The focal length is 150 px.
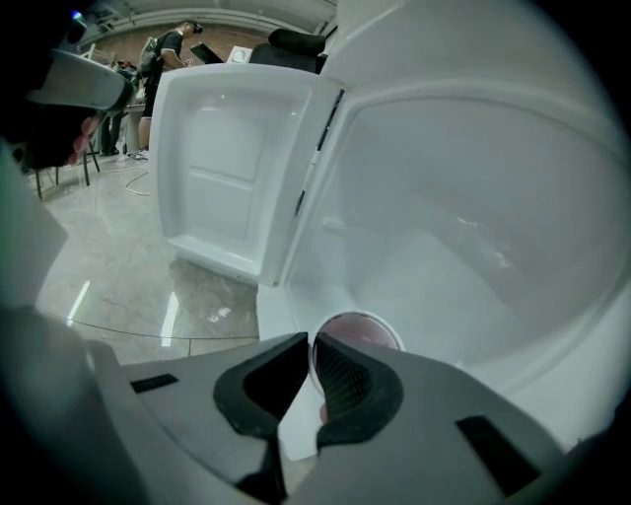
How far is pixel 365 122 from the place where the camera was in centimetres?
11.7

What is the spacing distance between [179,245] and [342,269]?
348 mm

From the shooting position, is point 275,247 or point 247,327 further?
point 247,327

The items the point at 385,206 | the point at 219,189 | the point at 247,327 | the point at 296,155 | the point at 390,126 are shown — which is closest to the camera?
the point at 390,126

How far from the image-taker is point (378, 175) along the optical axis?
15.9 cm

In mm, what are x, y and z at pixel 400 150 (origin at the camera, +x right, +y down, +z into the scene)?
(91, -114, 127)

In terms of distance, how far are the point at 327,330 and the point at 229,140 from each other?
0.939 feet

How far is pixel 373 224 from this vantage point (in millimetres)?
203

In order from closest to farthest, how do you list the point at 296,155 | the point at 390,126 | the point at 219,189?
1. the point at 390,126
2. the point at 296,155
3. the point at 219,189

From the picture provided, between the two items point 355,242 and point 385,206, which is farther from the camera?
point 355,242

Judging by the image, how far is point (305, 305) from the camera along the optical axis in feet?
0.907

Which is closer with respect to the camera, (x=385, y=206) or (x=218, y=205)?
(x=385, y=206)

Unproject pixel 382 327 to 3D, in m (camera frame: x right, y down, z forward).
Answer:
(0.056, 0.060, 0.114)

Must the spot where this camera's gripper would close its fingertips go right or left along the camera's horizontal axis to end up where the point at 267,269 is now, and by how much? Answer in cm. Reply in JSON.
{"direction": "left", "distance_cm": 8.4}

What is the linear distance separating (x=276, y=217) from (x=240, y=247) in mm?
127

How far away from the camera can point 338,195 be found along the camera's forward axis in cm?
17.9

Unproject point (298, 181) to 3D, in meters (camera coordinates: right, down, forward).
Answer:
(-0.023, -0.097, 0.181)

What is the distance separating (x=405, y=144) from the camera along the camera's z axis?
120mm

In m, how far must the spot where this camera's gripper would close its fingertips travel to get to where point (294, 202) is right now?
0.158

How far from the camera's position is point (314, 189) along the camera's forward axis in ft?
0.585

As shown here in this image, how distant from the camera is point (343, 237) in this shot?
0.713 feet

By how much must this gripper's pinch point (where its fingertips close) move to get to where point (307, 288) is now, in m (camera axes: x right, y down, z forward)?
(-0.011, 0.008, 0.180)

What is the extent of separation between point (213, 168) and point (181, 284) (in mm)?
266

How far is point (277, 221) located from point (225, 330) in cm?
25.2

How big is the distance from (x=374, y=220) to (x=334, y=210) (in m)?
0.059

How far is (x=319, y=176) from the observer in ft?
0.548

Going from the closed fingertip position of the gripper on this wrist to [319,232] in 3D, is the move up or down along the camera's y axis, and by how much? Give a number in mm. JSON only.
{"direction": "up", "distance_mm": 88}
